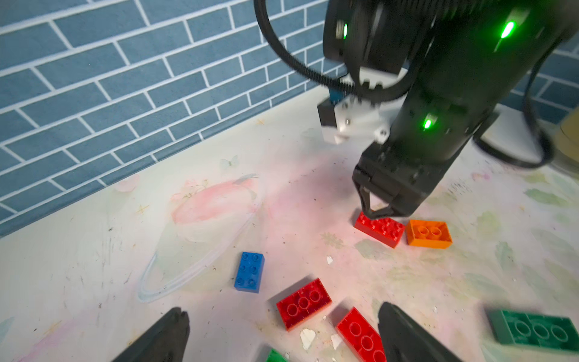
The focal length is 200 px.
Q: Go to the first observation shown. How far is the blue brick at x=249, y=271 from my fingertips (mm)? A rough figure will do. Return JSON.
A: {"answer_mm": 200}
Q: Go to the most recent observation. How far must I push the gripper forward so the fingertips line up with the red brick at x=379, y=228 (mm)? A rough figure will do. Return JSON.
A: {"answer_mm": 184}
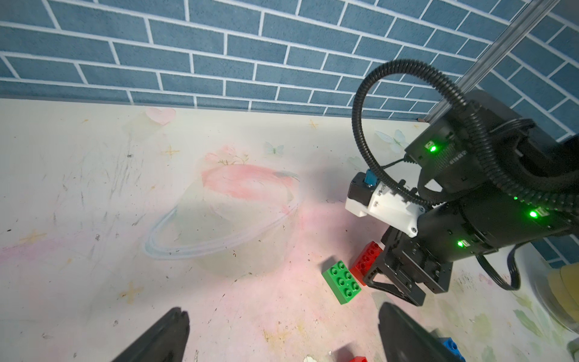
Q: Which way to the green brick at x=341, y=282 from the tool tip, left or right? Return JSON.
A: {"answer": "right"}
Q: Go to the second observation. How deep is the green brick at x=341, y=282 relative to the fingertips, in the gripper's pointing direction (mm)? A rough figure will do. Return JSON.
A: {"answer_mm": 143}
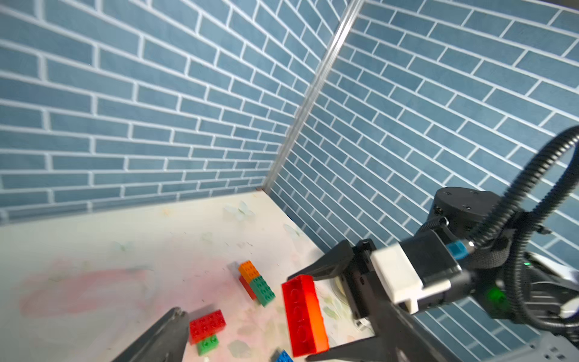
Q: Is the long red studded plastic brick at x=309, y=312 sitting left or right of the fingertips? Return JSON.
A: {"answer": "right"}
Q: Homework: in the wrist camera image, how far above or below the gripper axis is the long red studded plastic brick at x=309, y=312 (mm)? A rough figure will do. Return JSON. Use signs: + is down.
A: {"down_mm": 84}
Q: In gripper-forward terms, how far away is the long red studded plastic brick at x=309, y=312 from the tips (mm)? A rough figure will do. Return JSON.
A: {"answer_mm": 56}
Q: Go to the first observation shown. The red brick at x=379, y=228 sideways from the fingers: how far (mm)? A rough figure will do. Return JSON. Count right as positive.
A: {"right_mm": 142}
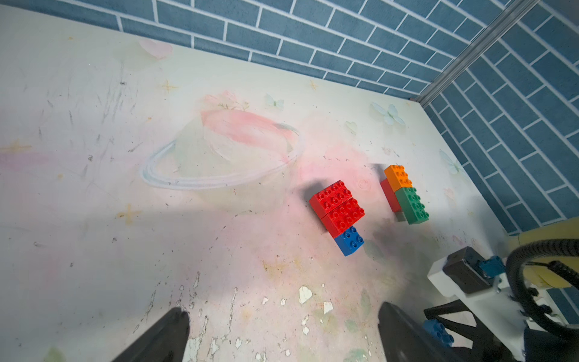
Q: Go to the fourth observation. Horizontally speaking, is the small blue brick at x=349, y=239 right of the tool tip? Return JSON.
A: {"answer": true}
